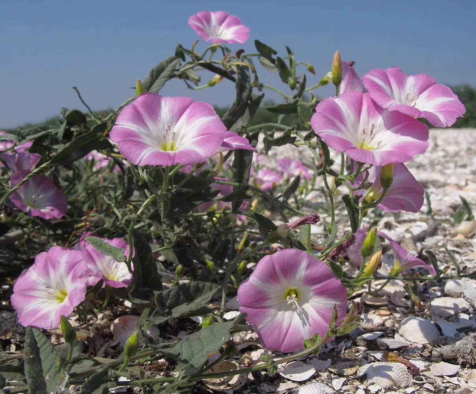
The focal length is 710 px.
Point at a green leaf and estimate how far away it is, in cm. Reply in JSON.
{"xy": [143, 271], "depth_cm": 17.8}
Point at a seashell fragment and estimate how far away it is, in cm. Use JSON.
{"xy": [388, 375], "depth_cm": 16.9}
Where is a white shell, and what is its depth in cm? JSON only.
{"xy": [129, 328], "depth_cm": 18.8}
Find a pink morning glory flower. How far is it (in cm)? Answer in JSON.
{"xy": [168, 131], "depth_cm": 16.7}
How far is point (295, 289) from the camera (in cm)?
16.5
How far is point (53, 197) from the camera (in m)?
0.220
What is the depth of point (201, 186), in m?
0.185
